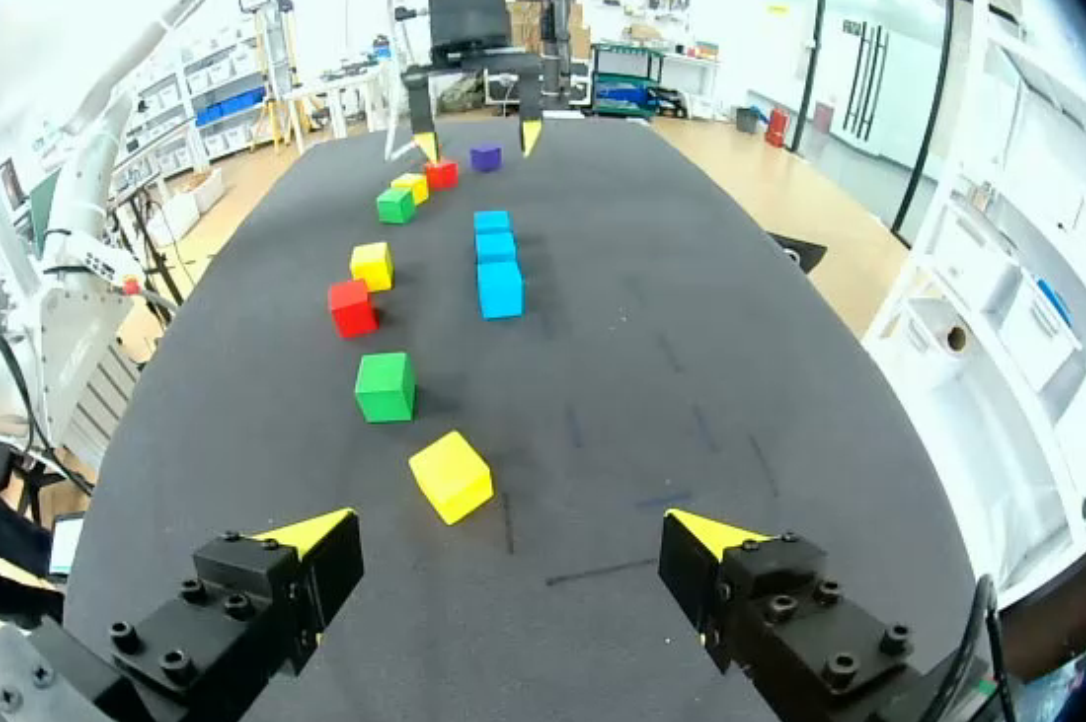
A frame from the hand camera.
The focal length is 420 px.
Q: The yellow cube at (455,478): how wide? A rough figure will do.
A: Best guess: 3 cm.
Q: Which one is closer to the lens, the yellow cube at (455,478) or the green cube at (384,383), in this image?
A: The yellow cube is nearer.
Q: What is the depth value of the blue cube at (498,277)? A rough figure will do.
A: The camera is 30 cm from the blue cube at (498,277).
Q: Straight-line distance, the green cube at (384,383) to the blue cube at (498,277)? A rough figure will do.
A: Estimated: 12 cm.
